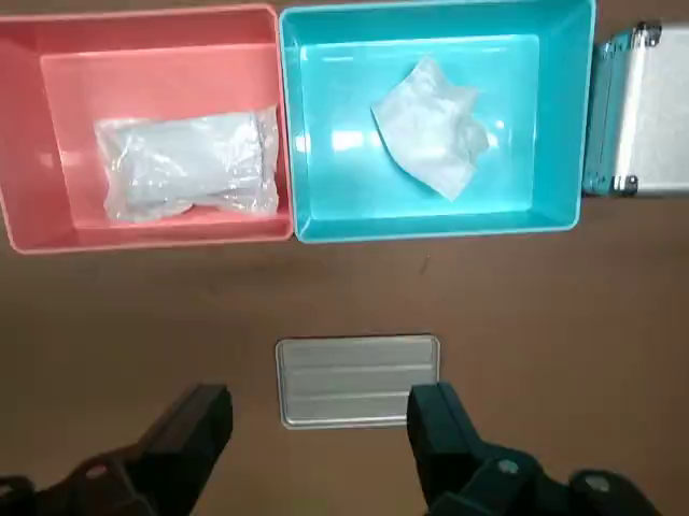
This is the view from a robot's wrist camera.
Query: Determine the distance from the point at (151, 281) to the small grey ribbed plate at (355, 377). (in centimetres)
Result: 32.4 centimetres
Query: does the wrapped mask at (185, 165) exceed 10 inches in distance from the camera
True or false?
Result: True
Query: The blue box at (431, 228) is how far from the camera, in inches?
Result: 20.1 inches
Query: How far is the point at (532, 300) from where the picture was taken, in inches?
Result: 23.4 inches
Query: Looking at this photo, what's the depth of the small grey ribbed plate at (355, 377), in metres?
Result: 0.616 metres
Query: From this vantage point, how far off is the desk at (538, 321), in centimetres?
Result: 60.1 centimetres
